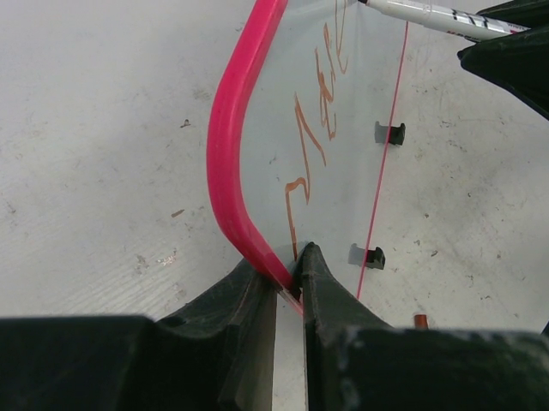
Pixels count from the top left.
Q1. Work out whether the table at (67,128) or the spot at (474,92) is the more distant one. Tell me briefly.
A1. The spot at (474,92) is the more distant one.

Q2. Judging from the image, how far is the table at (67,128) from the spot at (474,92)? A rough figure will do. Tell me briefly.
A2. Approximately 0.51 m.

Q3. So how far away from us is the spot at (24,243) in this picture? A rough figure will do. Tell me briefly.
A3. 0.30 m from the camera.

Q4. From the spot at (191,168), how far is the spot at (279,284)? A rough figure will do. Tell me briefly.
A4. My estimate is 0.26 m.

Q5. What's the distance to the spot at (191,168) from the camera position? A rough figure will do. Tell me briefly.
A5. It's 0.36 m away.

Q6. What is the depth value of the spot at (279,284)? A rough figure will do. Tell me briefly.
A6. 0.12 m, roughly.

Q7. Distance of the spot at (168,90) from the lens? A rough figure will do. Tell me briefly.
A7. 0.38 m.

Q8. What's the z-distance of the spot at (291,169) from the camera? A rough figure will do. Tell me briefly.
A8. The camera is 0.12 m from the spot at (291,169).

